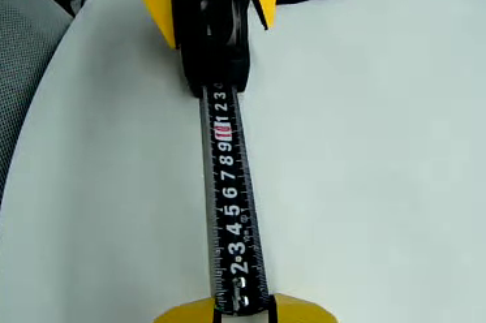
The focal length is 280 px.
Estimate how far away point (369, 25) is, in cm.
23.0
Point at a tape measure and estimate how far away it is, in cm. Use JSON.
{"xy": [240, 287], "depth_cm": 11.6}
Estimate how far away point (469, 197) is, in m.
0.14
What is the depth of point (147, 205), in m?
0.15
